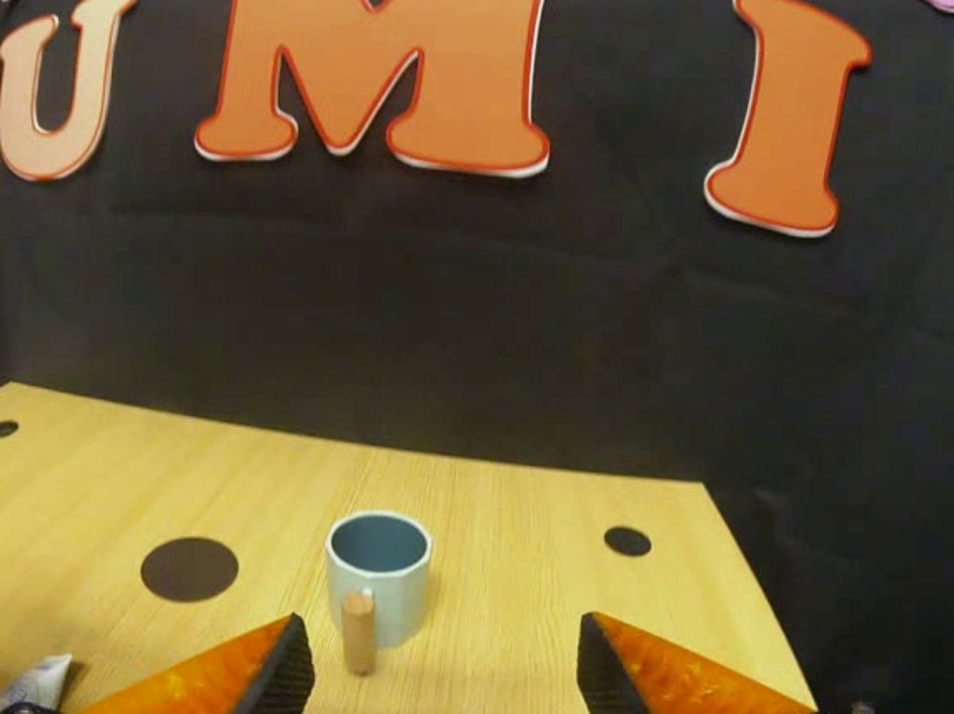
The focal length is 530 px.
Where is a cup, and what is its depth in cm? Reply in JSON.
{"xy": [373, 540], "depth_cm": 39.5}
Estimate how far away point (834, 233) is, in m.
0.41
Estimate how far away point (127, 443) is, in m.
0.59
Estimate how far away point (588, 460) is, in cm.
61.2
